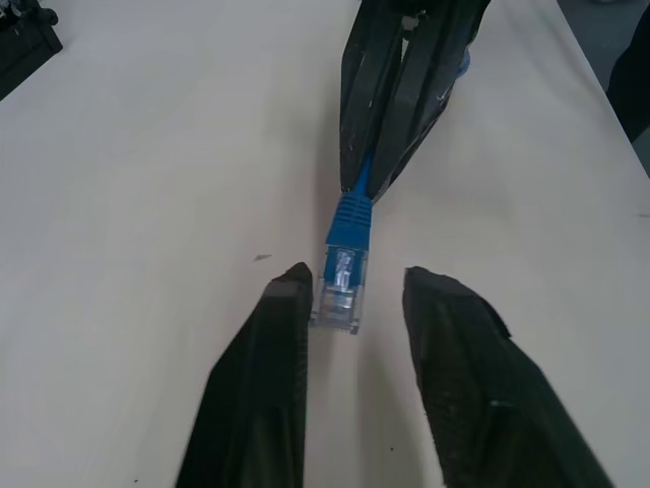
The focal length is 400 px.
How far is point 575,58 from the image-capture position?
0.791 ft

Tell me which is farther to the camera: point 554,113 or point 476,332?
point 554,113

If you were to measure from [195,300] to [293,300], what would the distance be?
0.075 metres

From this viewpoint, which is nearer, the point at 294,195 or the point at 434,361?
the point at 434,361

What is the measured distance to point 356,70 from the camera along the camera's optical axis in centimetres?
11.6

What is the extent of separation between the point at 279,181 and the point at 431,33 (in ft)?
0.304

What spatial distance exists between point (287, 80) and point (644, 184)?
188 millimetres

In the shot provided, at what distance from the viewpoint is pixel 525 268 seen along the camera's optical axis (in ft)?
0.504

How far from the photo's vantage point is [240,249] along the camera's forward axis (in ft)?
0.533

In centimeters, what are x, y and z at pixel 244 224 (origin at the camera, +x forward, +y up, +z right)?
(17.0, 0.9, -3.4)

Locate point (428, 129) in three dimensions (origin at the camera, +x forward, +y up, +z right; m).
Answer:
(0.120, 0.035, 0.031)

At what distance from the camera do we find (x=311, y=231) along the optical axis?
167 millimetres

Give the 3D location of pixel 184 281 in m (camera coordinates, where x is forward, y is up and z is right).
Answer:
(0.154, -0.014, -0.054)

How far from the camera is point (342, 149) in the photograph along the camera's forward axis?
0.117 m

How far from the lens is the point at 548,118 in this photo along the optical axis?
21.0 centimetres

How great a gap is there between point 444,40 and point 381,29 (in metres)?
0.018

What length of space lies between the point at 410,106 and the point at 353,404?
0.299ft

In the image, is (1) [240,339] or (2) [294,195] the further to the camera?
(2) [294,195]

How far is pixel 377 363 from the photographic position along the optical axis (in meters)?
0.132

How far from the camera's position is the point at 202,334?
14.0 centimetres

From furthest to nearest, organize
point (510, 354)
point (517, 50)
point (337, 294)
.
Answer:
point (517, 50), point (337, 294), point (510, 354)

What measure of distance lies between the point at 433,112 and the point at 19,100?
0.246 metres

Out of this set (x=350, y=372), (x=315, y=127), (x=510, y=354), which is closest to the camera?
(x=510, y=354)
